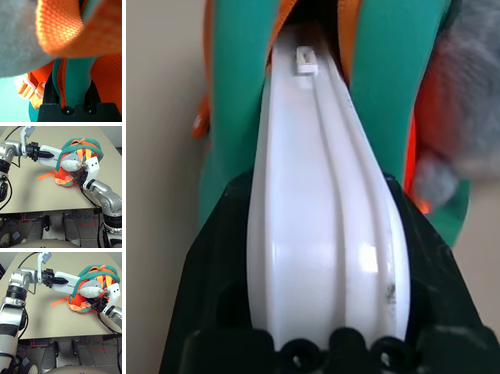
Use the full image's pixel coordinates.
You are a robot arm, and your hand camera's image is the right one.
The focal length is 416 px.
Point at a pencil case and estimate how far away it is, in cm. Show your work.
Location: (320, 216)
Endpoints: (251, 188), (388, 188)
Apparent size = 388 − 251 = 137 px
True size ≈ 2.8 cm
Depth = focal length × true size ÷ apparent size = 416 × 2.8 ÷ 137 = 8.5 cm
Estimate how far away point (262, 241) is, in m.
0.077
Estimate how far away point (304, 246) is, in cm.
7.5
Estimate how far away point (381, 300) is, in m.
0.069
